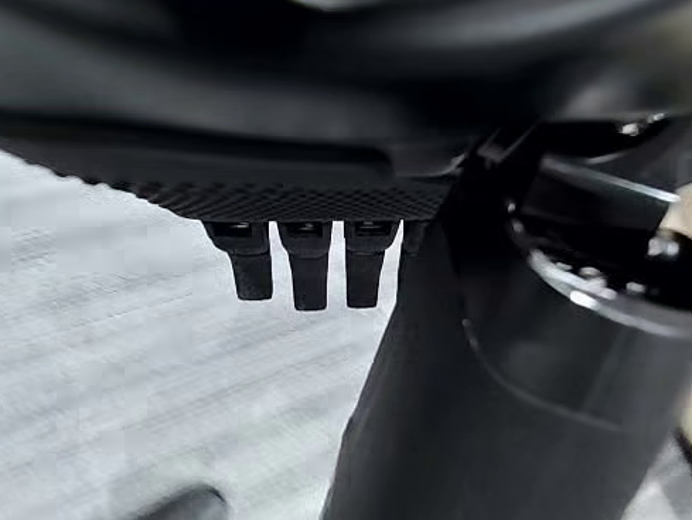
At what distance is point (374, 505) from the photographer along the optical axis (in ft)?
0.264

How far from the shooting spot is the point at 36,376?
21.41 inches

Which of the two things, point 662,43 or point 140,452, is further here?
point 140,452

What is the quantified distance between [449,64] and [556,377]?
4.1cm

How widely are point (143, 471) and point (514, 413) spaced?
0.604 m

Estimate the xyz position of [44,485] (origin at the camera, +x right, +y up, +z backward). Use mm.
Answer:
(-361, -269, -512)

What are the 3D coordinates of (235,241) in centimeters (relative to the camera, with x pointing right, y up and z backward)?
(-3.5, 0.6, -13.8)

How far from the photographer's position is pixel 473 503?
6.7 centimetres

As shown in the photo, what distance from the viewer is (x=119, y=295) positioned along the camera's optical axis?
0.592m

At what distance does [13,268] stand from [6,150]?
0.644 metres

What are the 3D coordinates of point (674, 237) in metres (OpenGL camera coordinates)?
(0.046, 0.003, -0.060)

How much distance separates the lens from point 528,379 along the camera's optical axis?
58 millimetres

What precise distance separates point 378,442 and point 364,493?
0.011 meters

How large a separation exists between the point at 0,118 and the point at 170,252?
60.1cm

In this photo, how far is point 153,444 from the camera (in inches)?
21.65

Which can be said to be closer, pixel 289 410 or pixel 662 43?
pixel 662 43

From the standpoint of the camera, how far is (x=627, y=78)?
50mm

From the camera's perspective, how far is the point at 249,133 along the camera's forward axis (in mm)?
61

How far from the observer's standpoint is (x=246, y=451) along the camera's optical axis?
57.3 cm

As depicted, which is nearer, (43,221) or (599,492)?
(599,492)

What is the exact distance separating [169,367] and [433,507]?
0.578 meters
